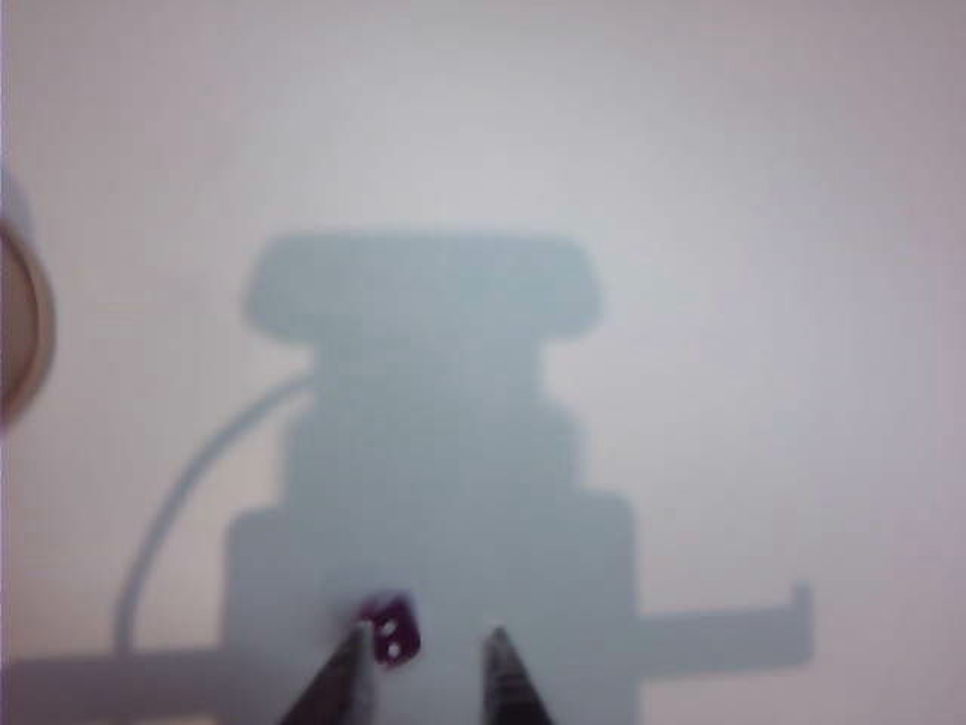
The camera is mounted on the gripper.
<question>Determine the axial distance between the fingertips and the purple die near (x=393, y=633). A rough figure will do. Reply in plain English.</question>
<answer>Counting only the direction the gripper points, the purple die near (x=393, y=633) is ahead of the jaw tips by 3 cm.</answer>
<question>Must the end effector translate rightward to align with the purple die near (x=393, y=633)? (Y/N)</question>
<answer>N</answer>
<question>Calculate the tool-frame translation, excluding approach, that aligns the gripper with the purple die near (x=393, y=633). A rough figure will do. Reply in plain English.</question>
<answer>The sideways and vertical offset from the gripper's axis to the purple die near (x=393, y=633) is 1 cm to the left and 5 cm down.</answer>
